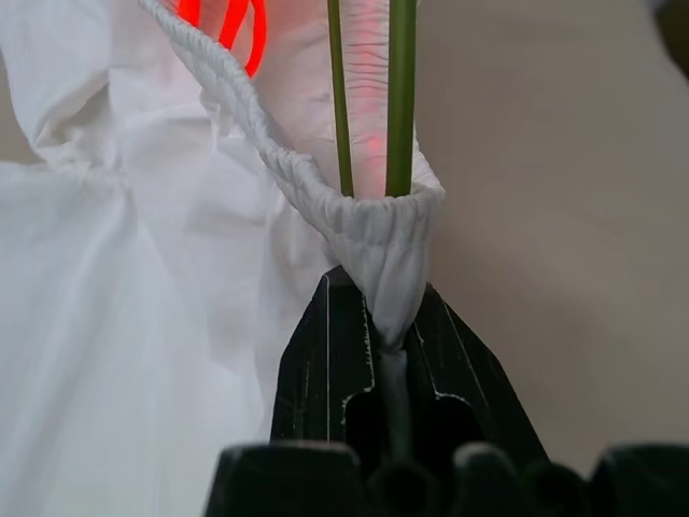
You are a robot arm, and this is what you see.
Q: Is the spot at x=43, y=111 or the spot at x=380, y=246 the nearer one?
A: The spot at x=380, y=246.
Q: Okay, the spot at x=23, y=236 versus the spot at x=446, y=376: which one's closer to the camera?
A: The spot at x=446, y=376.
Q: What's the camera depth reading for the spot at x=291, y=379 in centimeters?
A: Approximately 6.1 cm.
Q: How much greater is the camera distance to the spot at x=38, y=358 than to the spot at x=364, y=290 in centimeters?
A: Approximately 12.4 cm.
